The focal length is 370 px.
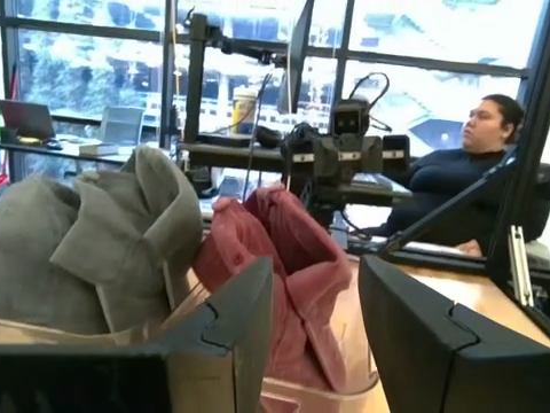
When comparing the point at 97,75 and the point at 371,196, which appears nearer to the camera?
the point at 371,196

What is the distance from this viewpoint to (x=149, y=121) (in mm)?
3556

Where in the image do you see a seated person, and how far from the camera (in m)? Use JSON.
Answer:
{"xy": [471, 149], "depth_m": 1.433}

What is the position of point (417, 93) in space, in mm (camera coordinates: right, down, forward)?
(1226, -970, 3171)

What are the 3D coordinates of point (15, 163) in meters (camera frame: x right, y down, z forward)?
(-2.534, -0.420, 3.628)

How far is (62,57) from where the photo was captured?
3.55 meters

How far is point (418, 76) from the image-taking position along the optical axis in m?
3.14

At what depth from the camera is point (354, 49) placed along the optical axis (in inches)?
123.76

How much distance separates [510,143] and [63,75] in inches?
149.85

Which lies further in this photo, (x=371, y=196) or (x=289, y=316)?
(x=371, y=196)

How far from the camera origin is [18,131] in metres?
2.39

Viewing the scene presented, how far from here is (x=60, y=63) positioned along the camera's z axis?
3.57 m

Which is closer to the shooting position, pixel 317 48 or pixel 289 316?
pixel 289 316

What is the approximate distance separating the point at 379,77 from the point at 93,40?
2660mm

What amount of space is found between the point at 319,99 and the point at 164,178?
10.115ft

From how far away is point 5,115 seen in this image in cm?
236.8

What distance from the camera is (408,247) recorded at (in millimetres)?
784

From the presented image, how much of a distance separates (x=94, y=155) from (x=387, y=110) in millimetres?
2384
